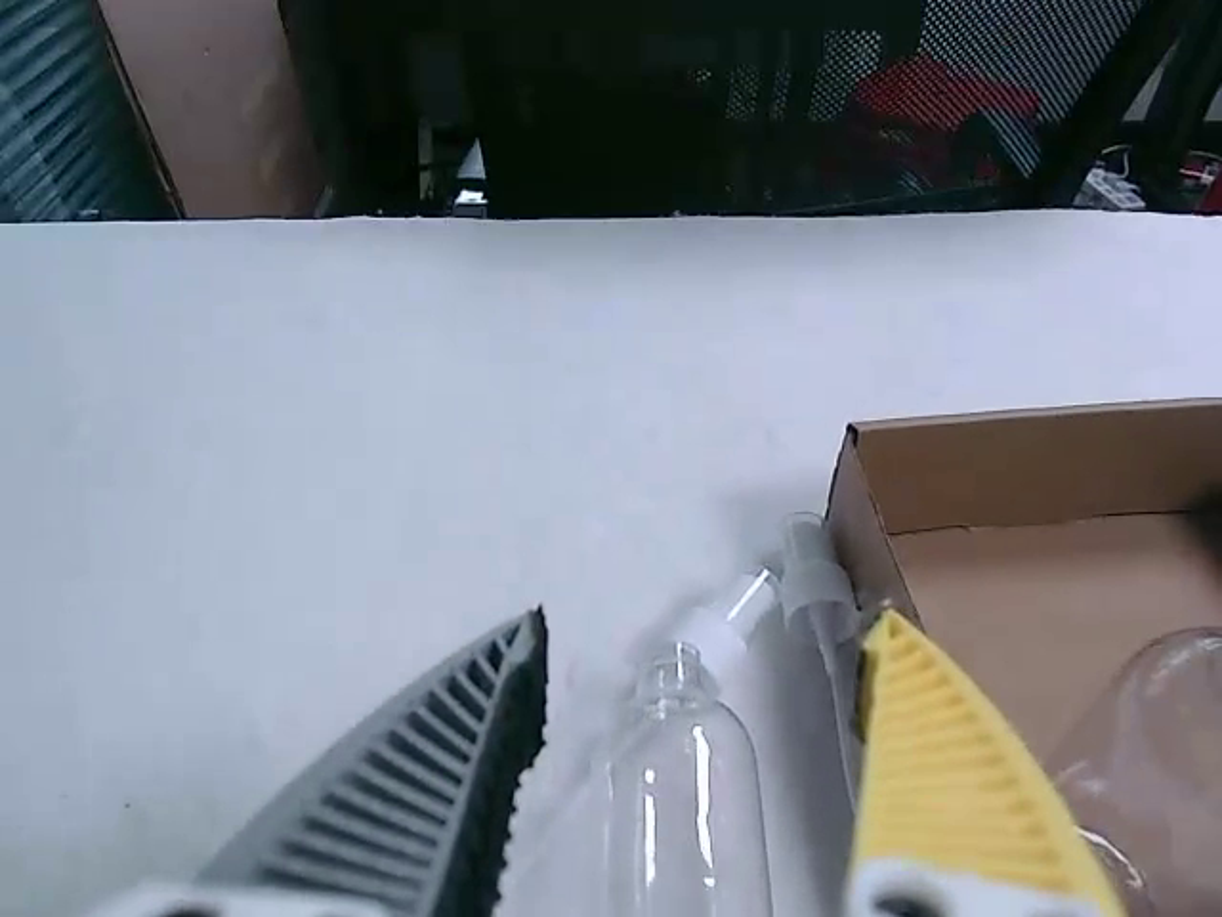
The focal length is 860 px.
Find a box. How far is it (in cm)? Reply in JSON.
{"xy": [1033, 535], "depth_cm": 30.6}
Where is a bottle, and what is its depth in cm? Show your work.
Pixel: (684, 822)
Edges: (608, 779), (757, 779)
Size in pixels = 757 - 608 = 149 px
Physical size ≈ 4.4 cm
Depth = focal length × physical size / size in pixels = 860 × 4.4 / 149 = 25.4 cm
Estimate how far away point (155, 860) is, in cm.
24.3
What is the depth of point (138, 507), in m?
0.340
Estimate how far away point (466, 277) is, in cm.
45.3
